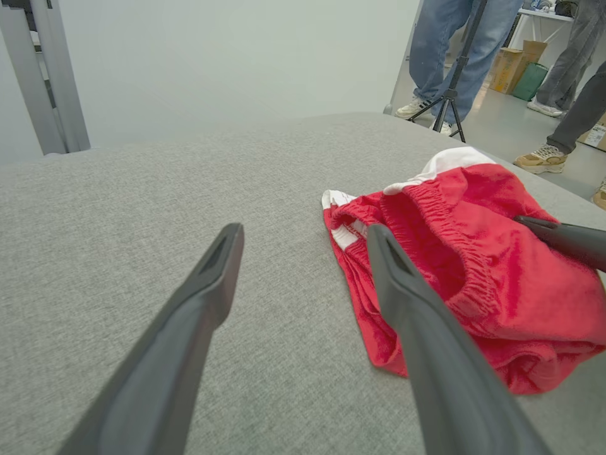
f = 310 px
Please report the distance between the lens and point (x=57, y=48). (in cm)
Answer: Maybe 43.9 centimeters.
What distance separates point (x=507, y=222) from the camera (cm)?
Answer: The camera is 21.6 centimeters from point (x=507, y=222).
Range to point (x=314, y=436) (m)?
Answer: That's 0.133 meters.
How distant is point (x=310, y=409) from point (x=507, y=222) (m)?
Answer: About 0.181 meters.
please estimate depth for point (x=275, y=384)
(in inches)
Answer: 5.7 inches or so.
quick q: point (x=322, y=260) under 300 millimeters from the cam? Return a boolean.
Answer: true
